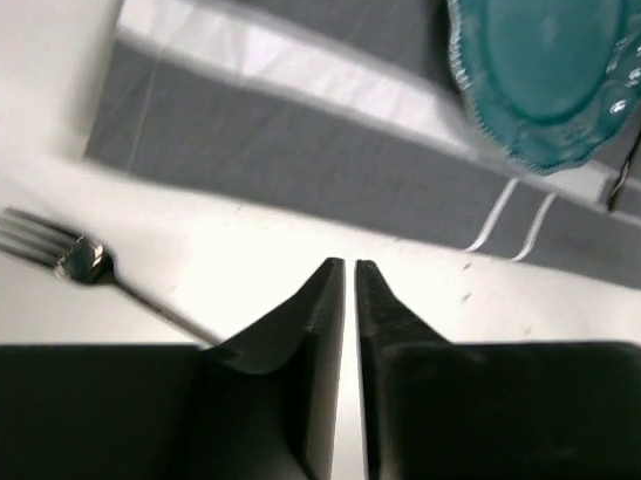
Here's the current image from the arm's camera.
I need to move sideways to line up with the fork, and the move is 0.137 m to the left.
To be in line with the plate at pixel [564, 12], the fingertips should slide 0.144 m to the right.
